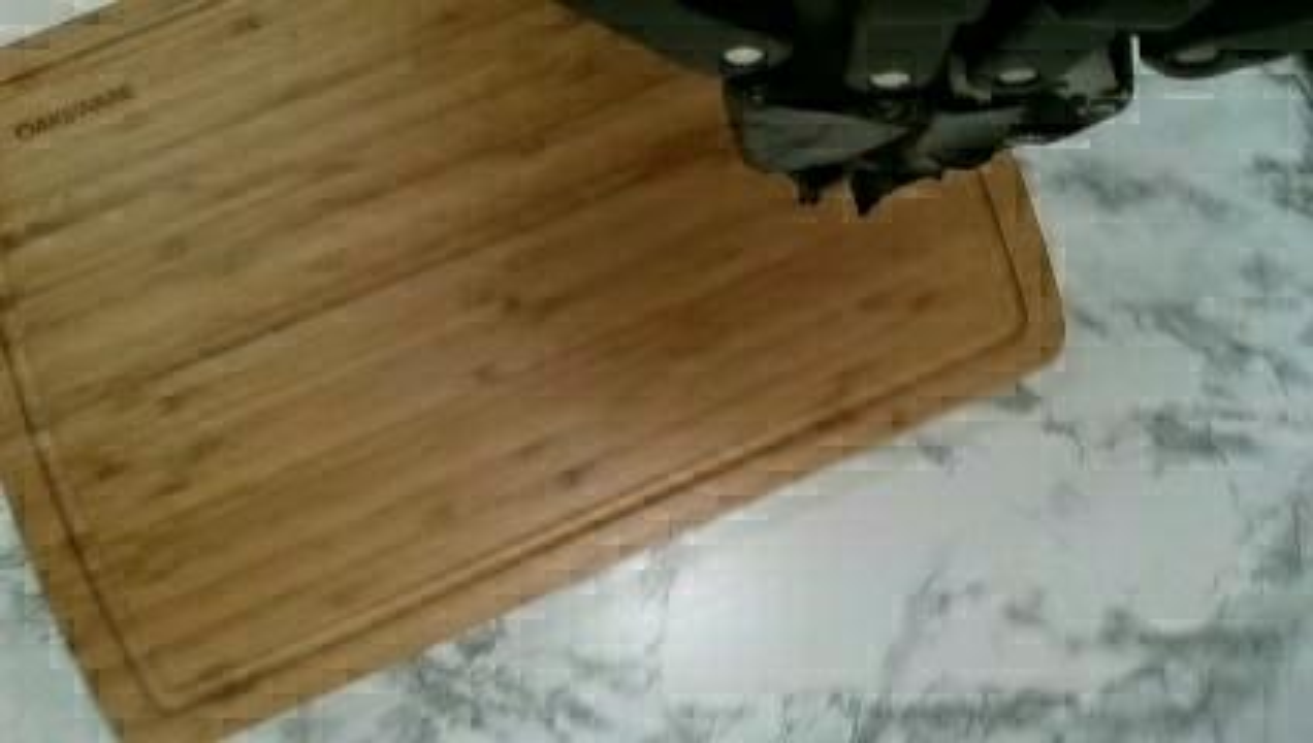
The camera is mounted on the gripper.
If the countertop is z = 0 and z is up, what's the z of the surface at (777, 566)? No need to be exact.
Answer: Approximately 0cm
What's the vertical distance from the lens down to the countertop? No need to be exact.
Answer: Approximately 39cm
